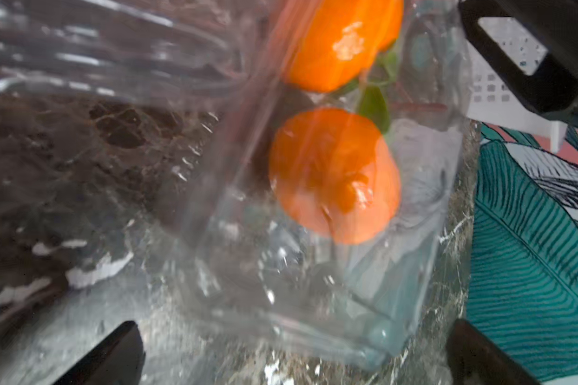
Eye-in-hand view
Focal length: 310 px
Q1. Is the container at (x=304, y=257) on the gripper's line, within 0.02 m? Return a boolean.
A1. false

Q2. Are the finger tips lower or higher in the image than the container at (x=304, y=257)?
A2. lower

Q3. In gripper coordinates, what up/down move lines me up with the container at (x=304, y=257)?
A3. down 5.4 cm

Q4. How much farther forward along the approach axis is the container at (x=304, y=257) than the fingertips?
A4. 8.9 cm

